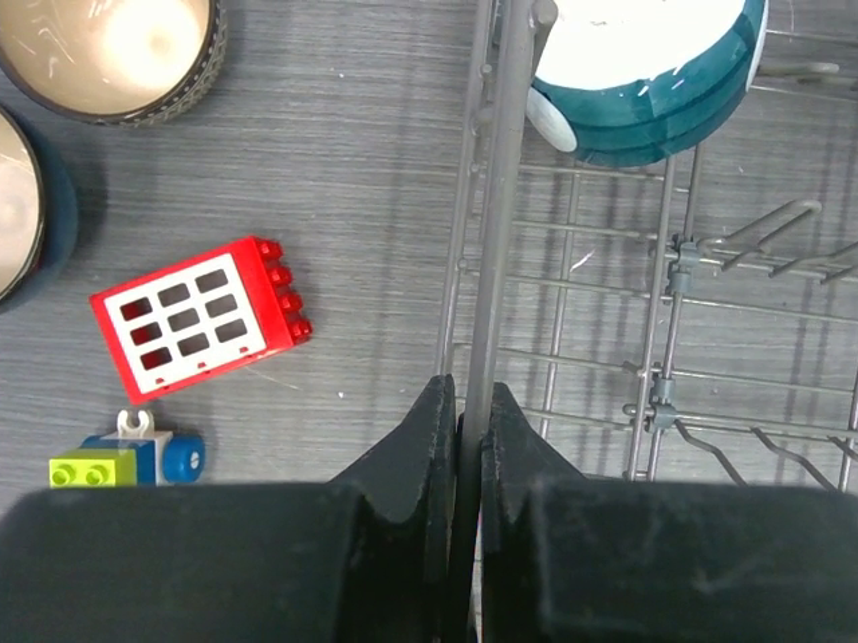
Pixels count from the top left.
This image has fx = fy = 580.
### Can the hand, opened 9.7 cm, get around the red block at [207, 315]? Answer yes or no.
Yes.

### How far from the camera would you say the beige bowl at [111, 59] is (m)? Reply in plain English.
From where the picture was taken, the beige bowl at [111, 59] is about 0.318 m away.

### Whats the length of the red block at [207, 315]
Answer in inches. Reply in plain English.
End to end, the red block at [207, 315] spans about 4.0 in.

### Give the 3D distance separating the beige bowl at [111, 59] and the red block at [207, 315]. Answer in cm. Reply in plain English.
The beige bowl at [111, 59] and the red block at [207, 315] are 15.4 cm apart.

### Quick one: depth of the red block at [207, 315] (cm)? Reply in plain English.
The red block at [207, 315] has a depth from the camera of 31.0 cm.

